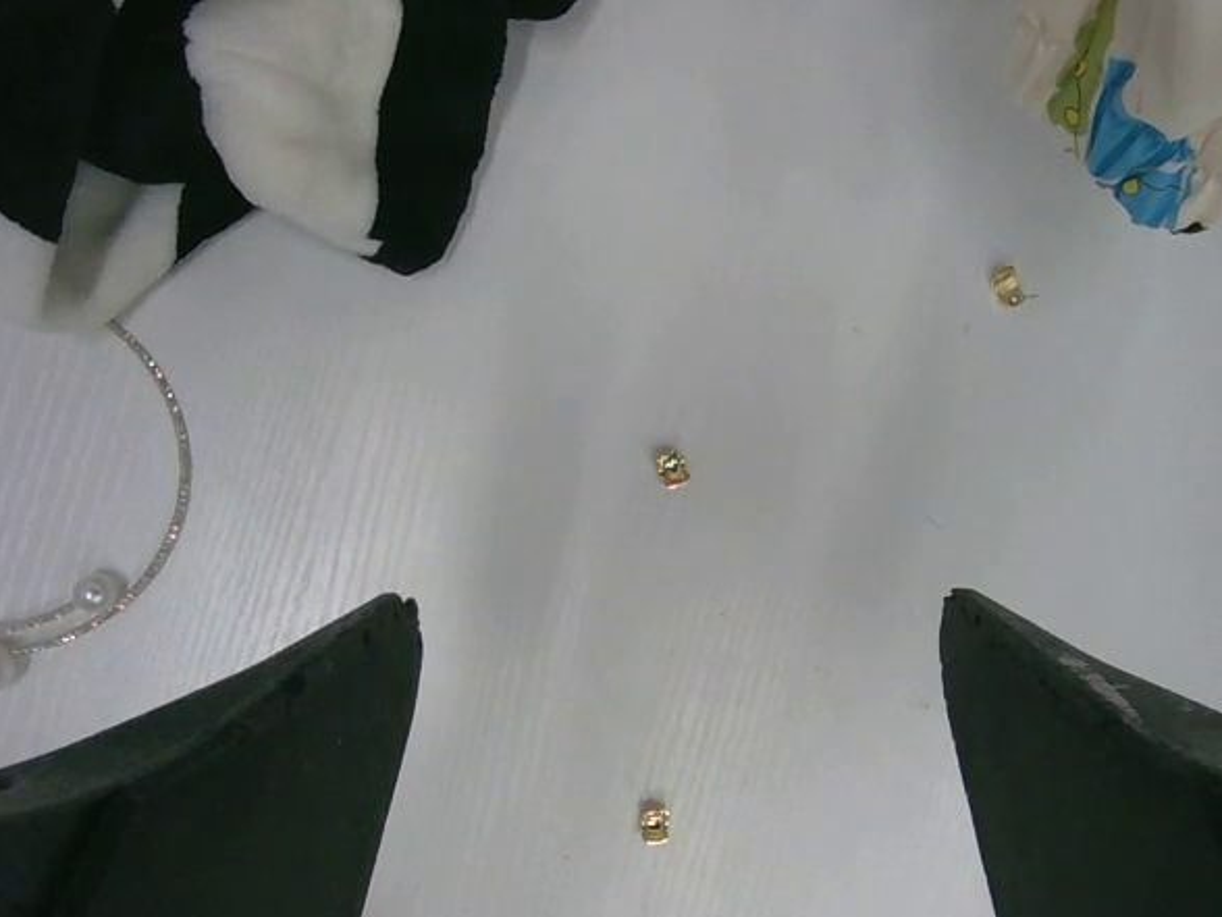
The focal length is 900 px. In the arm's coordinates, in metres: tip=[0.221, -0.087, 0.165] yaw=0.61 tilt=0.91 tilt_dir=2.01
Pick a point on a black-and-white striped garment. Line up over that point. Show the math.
Black-and-white striped garment: pixel (40, 140)
Going straight down, the gripper lands at: (582, 563)
Gap right in the image ≈ -0.138 m
Gap up in the image ≈ 0.111 m
Image right, in the arm's axes = (cos(yaw), sin(yaw)) = (cos(0.61), sin(0.61)) = (0.820, 0.573)
Image up, in the arm's axes = (-sin(yaw), cos(yaw)) = (-0.573, 0.820)
Move = gap right · image right + gap up · image up = -0.138 · (0.820, 0.573) + 0.111 · (-0.573, 0.820) = (-0.177, 0.012) m
Target = tip + move = (0.221, -0.087) + (-0.177, 0.012) = (0.044, -0.075) m
Distance to move = √((-0.177)² + 0.012²) = 0.177 m
Already lined up (within 0.02 m)? 0.177 ≥ 0.02, so no
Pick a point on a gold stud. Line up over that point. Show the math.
Gold stud: pixel (670, 462)
Going straight down, the gripper lands at: (582, 563)
Gap right in the image ≈ 0.030 m
Gap up in the image ≈ 0.034 m
Image right, in the arm's axes = (cos(yaw), sin(yaw)) = (cos(0.61), sin(0.61)) = (0.820, 0.573)
Image up, in the arm's axes = (-sin(yaw), cos(yaw)) = (-0.573, 0.820)
Move = gap right · image right + gap up · image up = 0.030 · (0.820, 0.573) + 0.034 · (-0.573, 0.820) = (0.005, 0.045) m
Target = tip + move = (0.221, -0.087) + (0.005, 0.045) = (0.226, -0.042) m
Distance to move = √(0.005² + 0.045²) = 0.045 m
Already lined up (within 0.02 m)? 0.045 ≥ 0.02, so no
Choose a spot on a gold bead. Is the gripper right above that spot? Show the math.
Gold bead: pixel (1006, 285)
Going straight down, the gripper lands at: (582, 563)
Gap right in the image ≈ 0.156 m
Gap up in the image ≈ 0.099 m
Image right, in the arm's axes = (cos(yaw), sin(yaw)) = (cos(0.61), sin(0.61)) = (0.820, 0.573)
Image up, in the arm's axes = (-sin(yaw), cos(yaw)) = (-0.573, 0.820)
Move = gap right · image right + gap up · image up = 0.156 · (0.820, 0.573) + 0.099 · (-0.573, 0.820) = (0.071, 0.171) m
Target = tip + move = (0.221, -0.087) + (0.071, 0.171) = (0.292, 0.084) m
Distance to move = √(0.071² + 0.171²) = 0.185 m
Lined up (within 0.02 m)? 0.185 ≥ 0.02, so no
